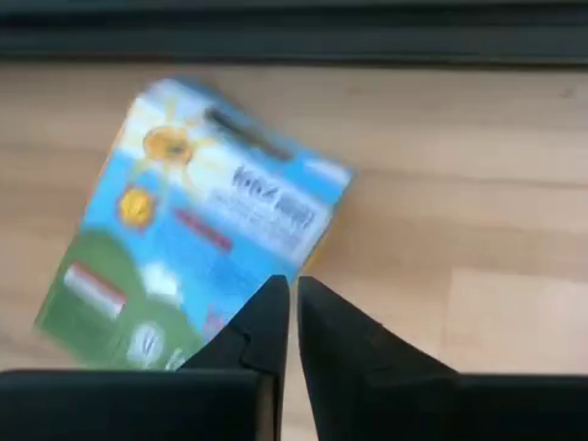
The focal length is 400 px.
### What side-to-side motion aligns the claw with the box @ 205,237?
Left by 1.1 inches

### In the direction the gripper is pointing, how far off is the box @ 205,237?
About 0.7 inches

